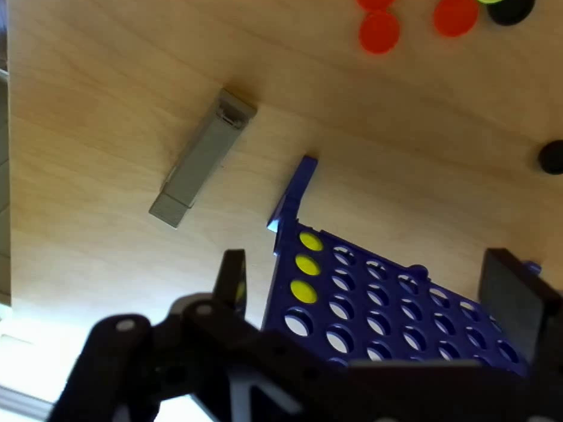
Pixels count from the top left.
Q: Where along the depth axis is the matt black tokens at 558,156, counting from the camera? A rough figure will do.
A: Roughly 0.38 meters.
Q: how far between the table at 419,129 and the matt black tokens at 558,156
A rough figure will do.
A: Around 0.12 meters.
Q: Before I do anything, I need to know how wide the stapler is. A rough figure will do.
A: 0.03 meters
